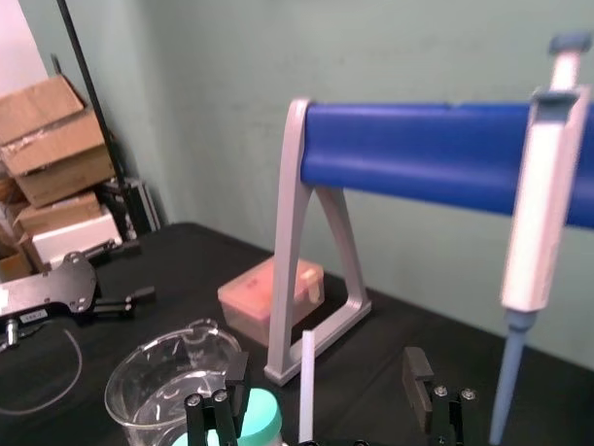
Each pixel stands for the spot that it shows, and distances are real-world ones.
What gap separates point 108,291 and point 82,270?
0.238 metres

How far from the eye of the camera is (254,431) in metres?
0.211

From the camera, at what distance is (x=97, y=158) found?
1.635m

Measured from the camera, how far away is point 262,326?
0.440m

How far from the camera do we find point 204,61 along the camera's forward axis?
1.059 m

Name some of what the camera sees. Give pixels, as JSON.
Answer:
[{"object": "rod", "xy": [304, 385]}]

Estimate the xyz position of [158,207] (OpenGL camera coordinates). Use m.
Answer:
(-0.613, 0.069, -1.712)

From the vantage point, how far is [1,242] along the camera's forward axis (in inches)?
80.85

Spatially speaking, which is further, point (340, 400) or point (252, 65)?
point (252, 65)

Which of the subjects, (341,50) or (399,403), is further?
(341,50)

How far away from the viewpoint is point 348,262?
0.446 m

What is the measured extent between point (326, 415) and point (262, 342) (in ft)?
0.417

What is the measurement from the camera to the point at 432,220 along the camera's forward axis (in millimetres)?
731

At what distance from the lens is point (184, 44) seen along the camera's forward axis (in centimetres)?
109.3

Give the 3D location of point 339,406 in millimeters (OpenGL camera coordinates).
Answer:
(41, -177, -363)

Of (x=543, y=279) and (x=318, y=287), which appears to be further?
(x=318, y=287)

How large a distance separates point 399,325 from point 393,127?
0.267 meters

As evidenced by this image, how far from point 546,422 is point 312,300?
0.895 feet
